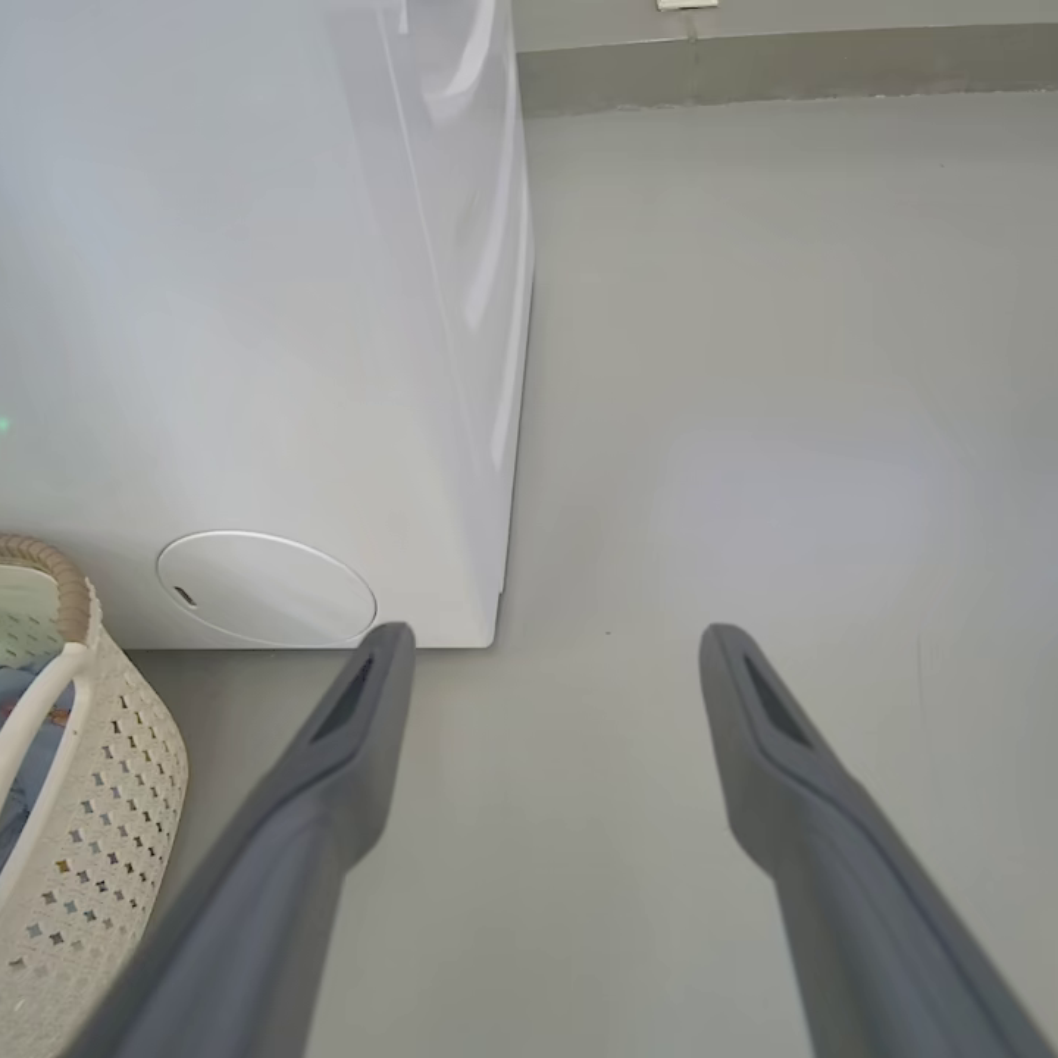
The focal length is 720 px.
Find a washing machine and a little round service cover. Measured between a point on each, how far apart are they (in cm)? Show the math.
Washing machine: pixel (181, 296), depth ≈ 21.3 cm
Little round service cover: pixel (268, 588), depth ≈ 34.0 cm
Difference in the image plane ≈ 10.0 cm
Depth difference = 34.0 − 21.3 = 12.7 cm
Distance = √(difference in the image plane² + depth difference²) = √(10.0² + 12.7²) = 16.2 cm
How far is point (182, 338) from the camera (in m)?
0.23
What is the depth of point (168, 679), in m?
0.41
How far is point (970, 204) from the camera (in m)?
0.62
